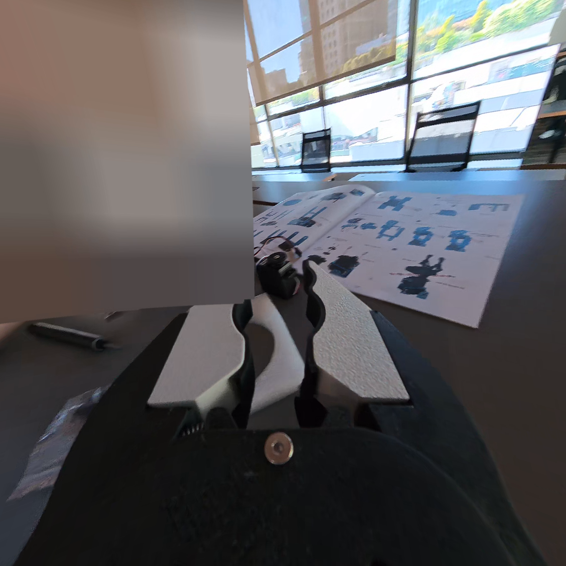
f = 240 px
What's the z-distance of the spot at pixel (x=491, y=98) from the camera? About 237.3 cm
In this picture, how far from the camera is the spot at pixel (x=315, y=192)? About 55.0 cm
Do you think the spot at pixel (x=418, y=379) or the spot at pixel (x=475, y=378) is closer to the camera? The spot at pixel (x=418, y=379)
Distance of the spot at pixel (x=460, y=182) from the lens? About 41.9 cm
For the spot at pixel (x=287, y=110) and the spot at pixel (x=442, y=119), which is farther from the camera? The spot at pixel (x=287, y=110)
how far between the spot at pixel (x=475, y=378) and the spot at pixel (x=418, y=379) About 12.9 cm
